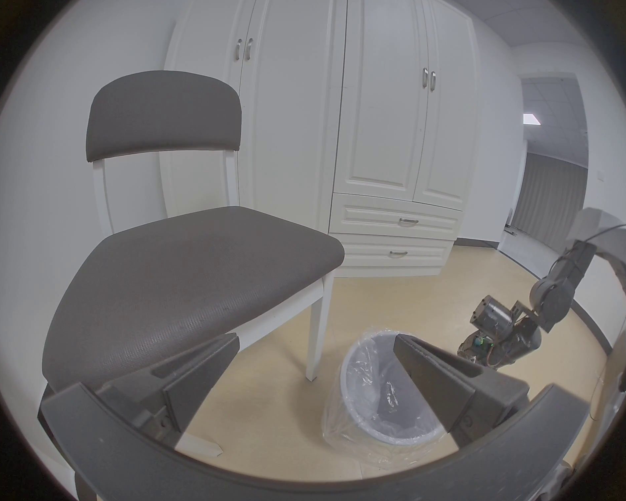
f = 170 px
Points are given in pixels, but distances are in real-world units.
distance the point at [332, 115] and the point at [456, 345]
104.7 cm
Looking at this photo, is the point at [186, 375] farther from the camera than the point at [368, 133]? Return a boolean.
false
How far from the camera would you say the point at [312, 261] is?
20.1 cm
